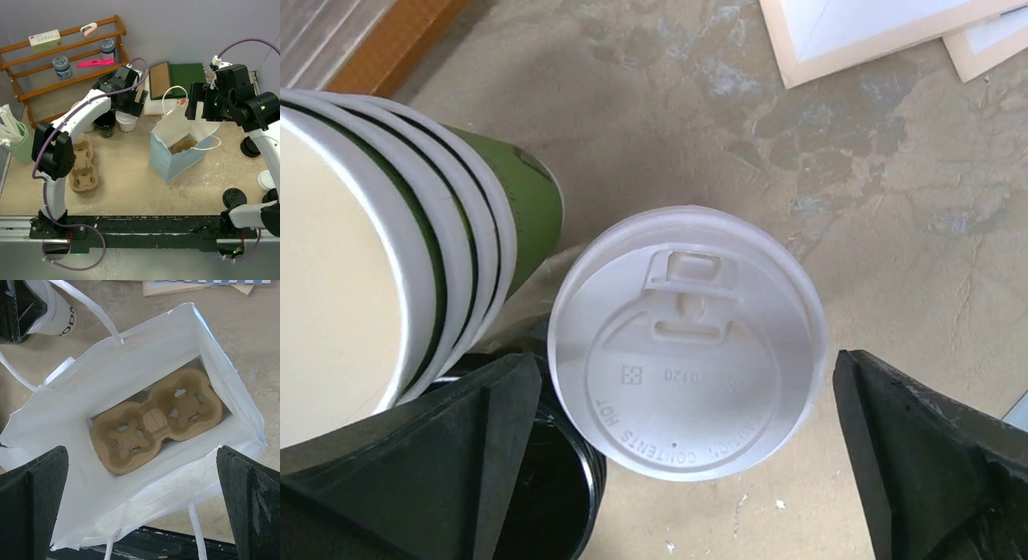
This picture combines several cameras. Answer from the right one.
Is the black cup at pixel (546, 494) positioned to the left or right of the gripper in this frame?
left

